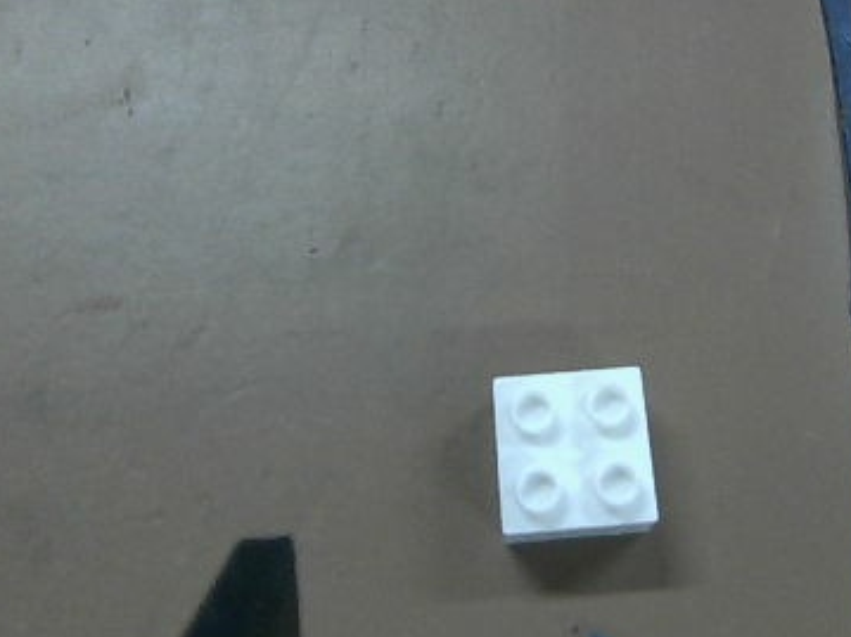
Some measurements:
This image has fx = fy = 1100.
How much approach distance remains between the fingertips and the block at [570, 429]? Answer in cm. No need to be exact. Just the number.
7

